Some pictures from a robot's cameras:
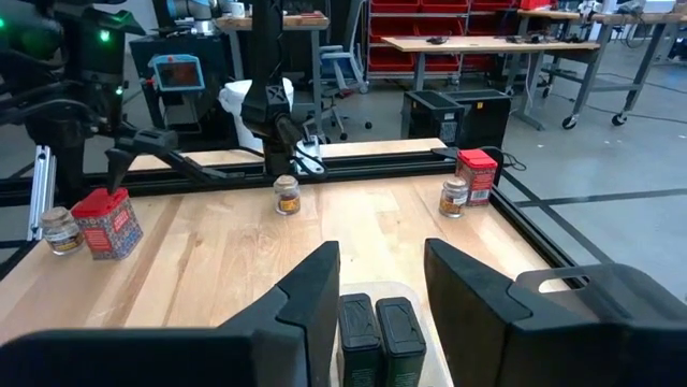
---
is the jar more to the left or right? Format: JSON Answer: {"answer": "left"}
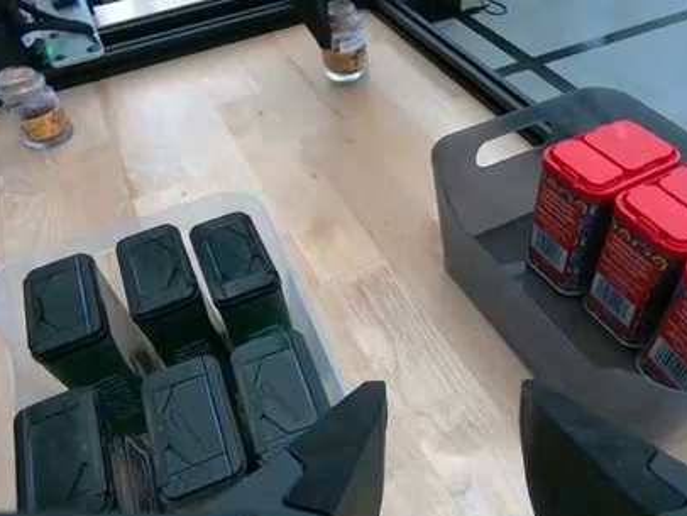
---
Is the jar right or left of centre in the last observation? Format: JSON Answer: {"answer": "left"}
